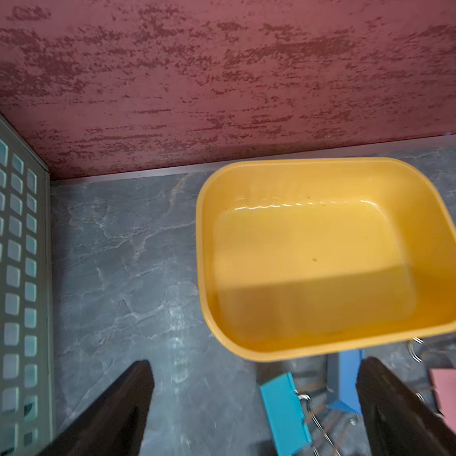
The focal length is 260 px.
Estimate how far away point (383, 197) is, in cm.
32.4
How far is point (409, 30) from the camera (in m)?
0.250
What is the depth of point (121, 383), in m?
0.079
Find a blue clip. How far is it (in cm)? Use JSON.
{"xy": [292, 436], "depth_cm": 20.7}
